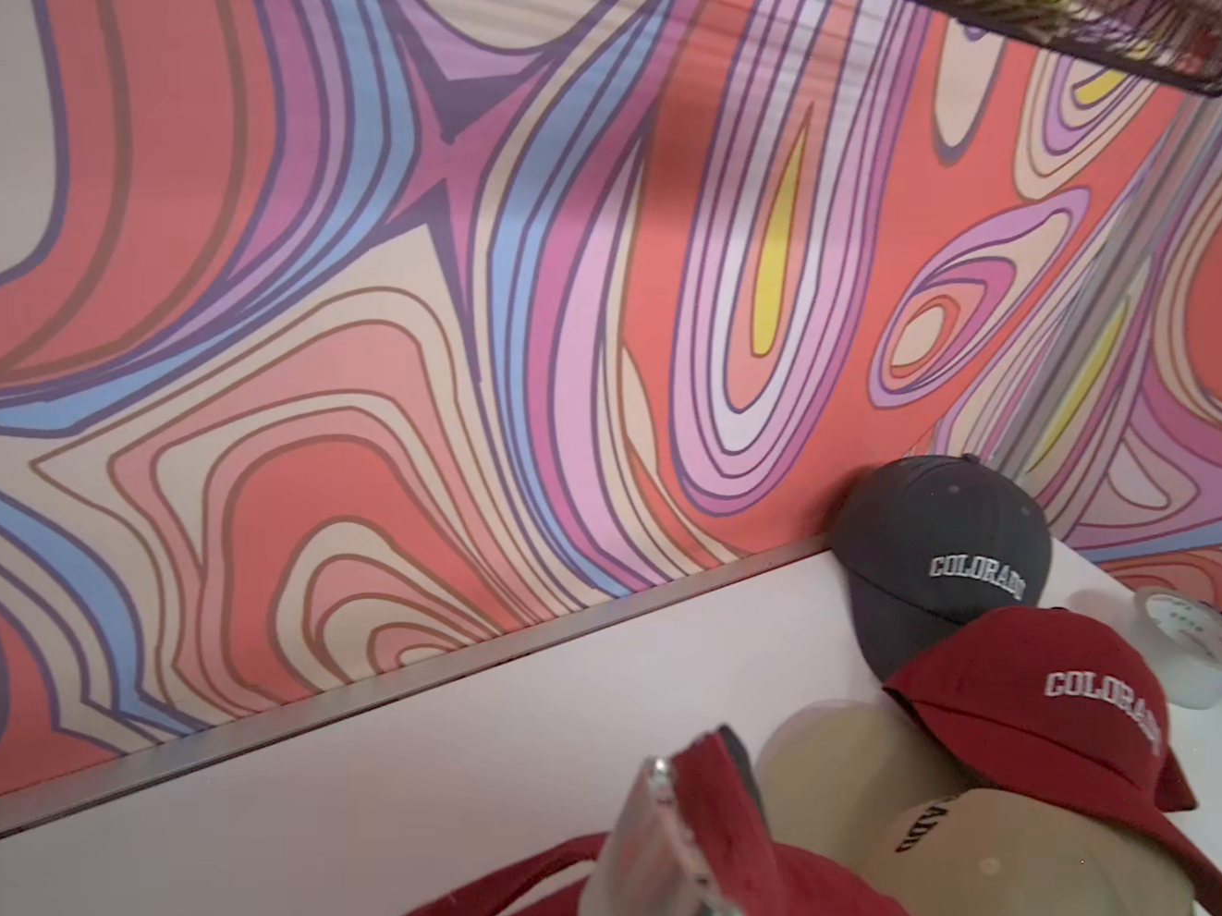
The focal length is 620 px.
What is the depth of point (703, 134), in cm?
35.3
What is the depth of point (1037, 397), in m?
0.754
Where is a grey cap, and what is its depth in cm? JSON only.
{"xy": [936, 548], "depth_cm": 51.1}
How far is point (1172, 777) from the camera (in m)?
0.435
